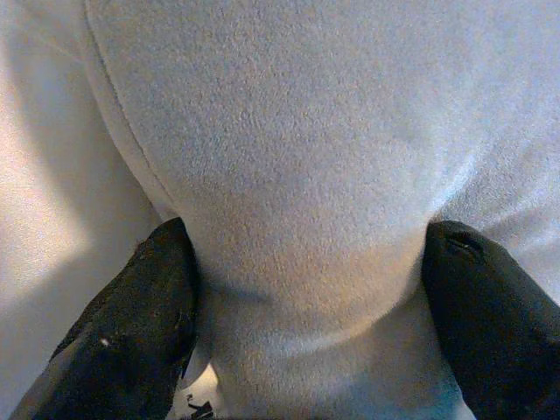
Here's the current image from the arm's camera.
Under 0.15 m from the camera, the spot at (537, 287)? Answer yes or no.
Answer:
yes
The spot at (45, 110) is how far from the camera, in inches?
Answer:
4.4 in, roughly.
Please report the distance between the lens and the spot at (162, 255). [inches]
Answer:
It's roughly 2.8 in from the lens.
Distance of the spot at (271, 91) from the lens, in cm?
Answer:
Roughly 6.3 cm.
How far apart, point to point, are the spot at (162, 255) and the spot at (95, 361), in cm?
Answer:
Straight line: 2.2 cm.
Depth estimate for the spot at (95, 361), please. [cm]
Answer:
Around 5.6 cm.
